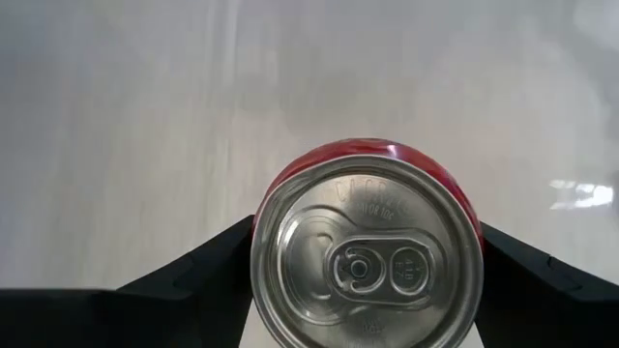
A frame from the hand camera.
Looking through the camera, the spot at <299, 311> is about 8 centimetres away.
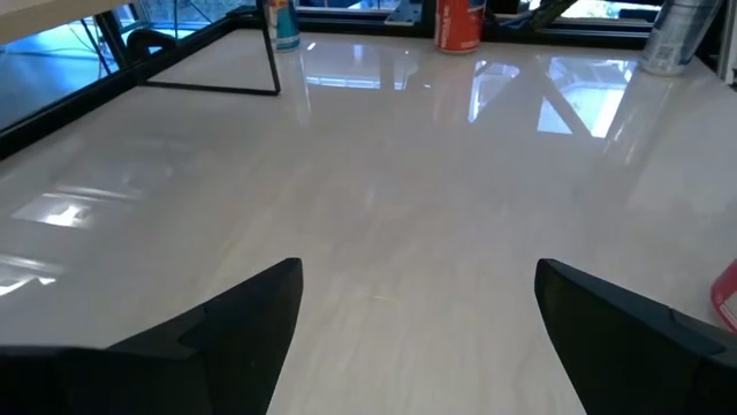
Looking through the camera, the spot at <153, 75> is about 50 centimetres away.
